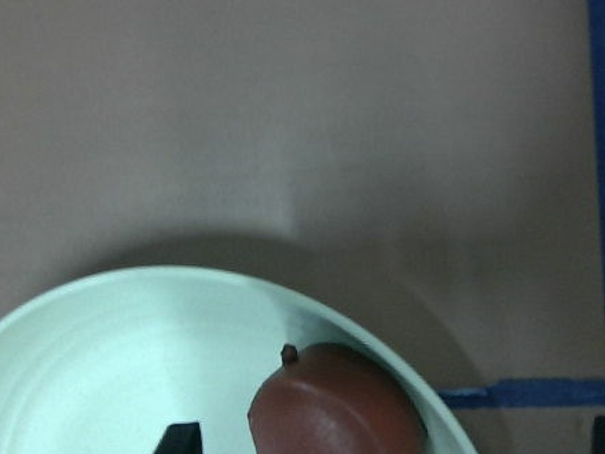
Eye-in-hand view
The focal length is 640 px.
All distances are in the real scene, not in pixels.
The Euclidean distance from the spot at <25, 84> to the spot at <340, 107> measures 0.109 metres.
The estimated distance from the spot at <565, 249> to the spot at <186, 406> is 0.137 metres.
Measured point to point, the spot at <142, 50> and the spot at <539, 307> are 0.154 metres apart.
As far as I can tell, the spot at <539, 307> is 0.199 metres from the camera.
